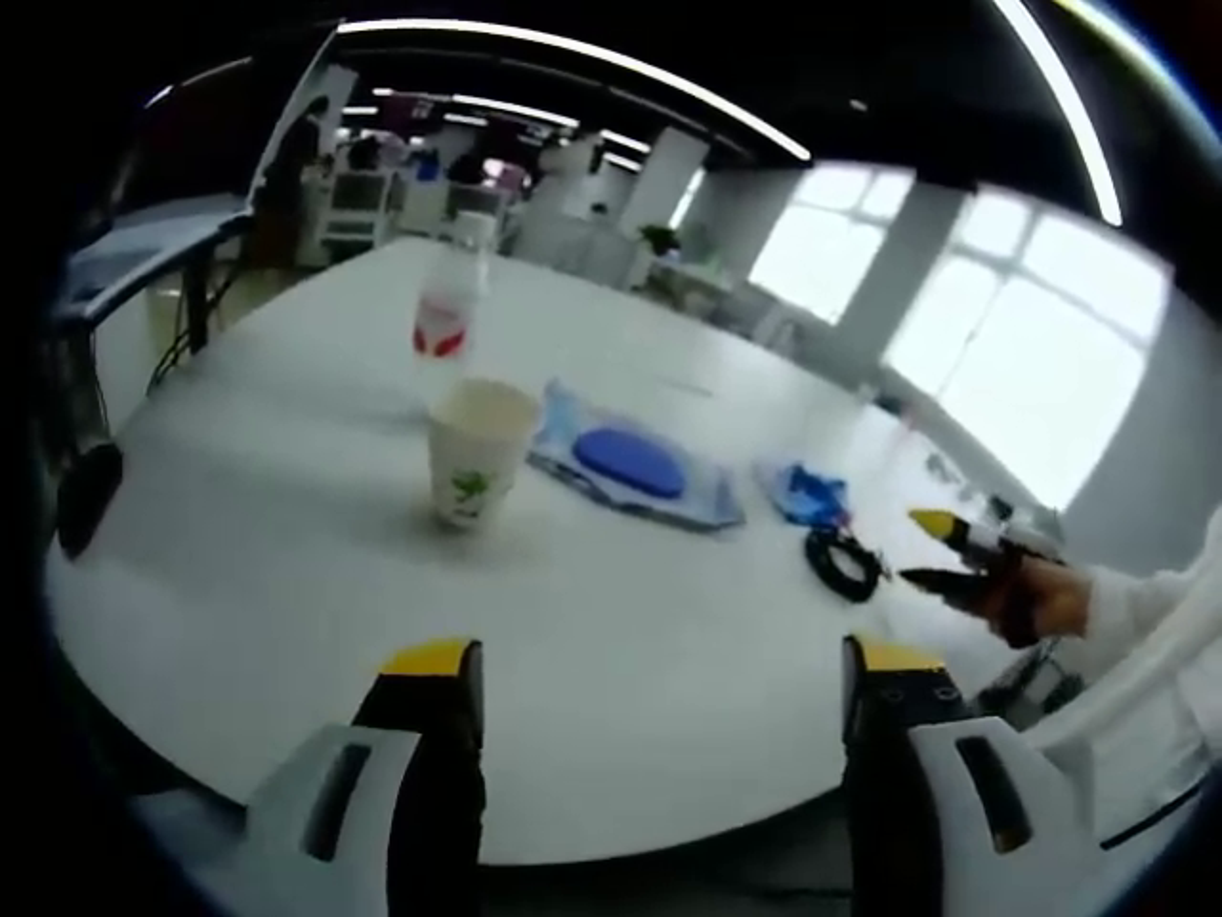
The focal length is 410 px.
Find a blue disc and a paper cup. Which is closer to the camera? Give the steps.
Blue disc: at (621, 457), depth: about 37.4 cm
Paper cup: at (478, 459), depth: about 21.1 cm
Comparison: 21.1 < 37.4
Closer: paper cup
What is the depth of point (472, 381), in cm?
24.0
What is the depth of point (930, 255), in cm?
217.2
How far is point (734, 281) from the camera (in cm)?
328.4
